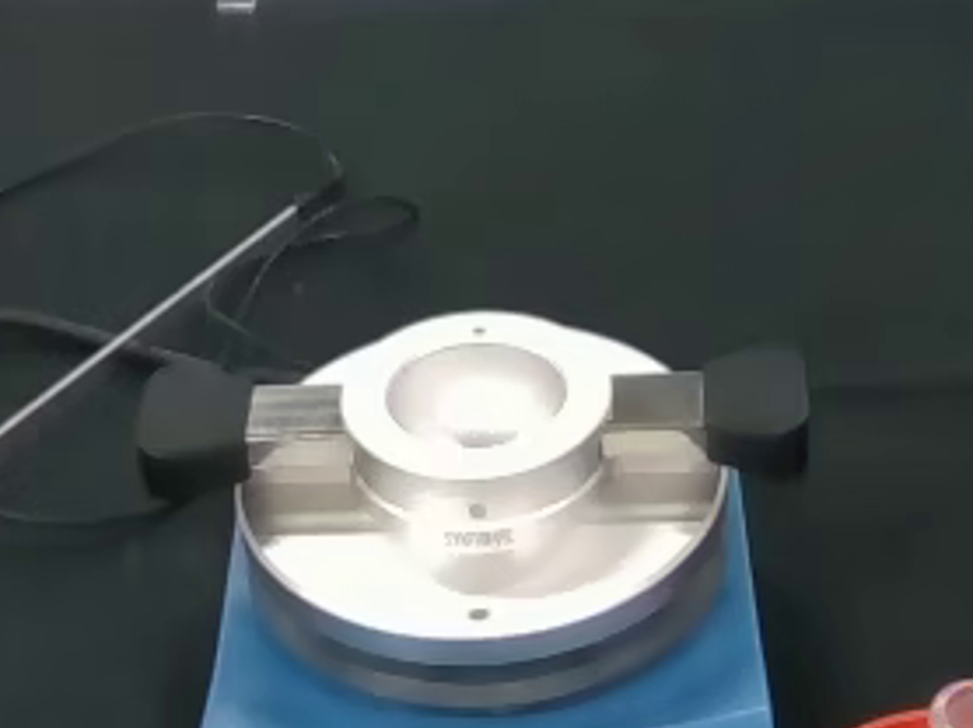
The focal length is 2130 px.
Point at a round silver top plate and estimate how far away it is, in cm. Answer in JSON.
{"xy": [495, 526], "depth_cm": 59.0}
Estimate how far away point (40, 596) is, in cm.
70.8
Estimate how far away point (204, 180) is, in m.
0.901
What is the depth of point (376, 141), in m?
0.925
